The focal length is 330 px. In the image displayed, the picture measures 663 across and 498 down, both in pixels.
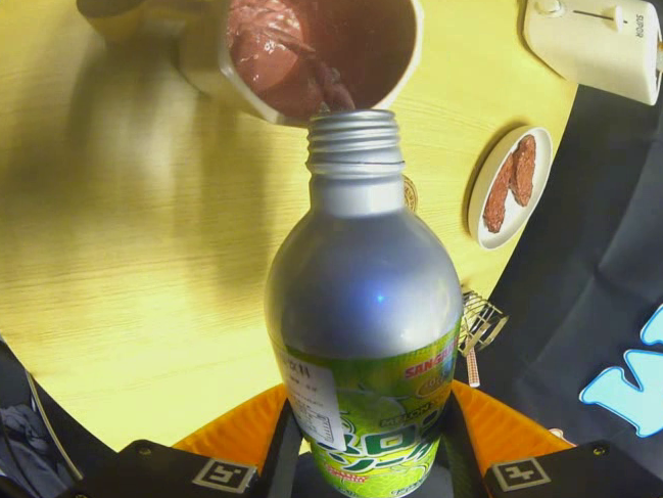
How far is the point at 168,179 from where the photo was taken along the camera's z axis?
0.665ft

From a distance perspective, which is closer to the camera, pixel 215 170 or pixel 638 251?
pixel 215 170

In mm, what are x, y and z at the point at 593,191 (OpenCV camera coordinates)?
(486, -128, 480)

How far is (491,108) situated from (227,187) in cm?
31.0

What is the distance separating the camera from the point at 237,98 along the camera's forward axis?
109 mm

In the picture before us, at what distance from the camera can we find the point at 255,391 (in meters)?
0.35

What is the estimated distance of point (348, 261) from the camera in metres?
0.08

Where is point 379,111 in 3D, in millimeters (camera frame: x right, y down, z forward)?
(12, -42, 81)

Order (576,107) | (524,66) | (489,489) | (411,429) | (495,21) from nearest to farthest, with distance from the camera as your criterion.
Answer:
(489,489), (411,429), (495,21), (524,66), (576,107)

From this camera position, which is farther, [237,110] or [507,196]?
[507,196]

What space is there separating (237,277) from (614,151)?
26.15 inches

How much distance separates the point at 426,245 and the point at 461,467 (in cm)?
8.1

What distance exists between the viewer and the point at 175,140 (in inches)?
7.56

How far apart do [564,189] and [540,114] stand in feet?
0.74

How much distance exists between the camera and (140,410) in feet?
0.92

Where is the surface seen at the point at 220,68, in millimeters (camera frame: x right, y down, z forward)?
(-36, -64, 85)

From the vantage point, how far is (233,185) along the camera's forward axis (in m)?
0.23

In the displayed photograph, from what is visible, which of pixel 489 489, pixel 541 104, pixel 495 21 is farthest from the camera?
pixel 541 104

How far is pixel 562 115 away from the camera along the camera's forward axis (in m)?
0.42

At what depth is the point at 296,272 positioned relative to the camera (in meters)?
0.09

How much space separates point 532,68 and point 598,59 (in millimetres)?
110

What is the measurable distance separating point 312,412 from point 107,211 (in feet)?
0.64

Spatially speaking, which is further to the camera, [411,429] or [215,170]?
[215,170]
